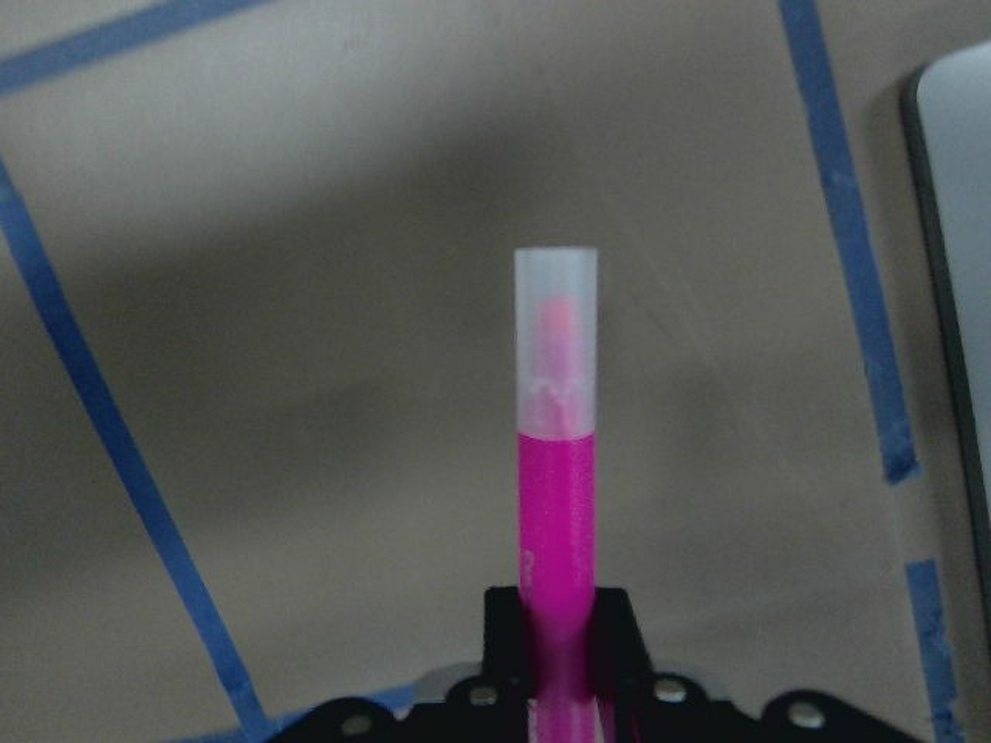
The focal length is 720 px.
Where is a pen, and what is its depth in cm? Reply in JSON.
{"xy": [555, 277], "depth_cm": 13.4}
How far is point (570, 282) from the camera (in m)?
0.134
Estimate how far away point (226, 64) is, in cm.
20.6
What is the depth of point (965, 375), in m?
0.213
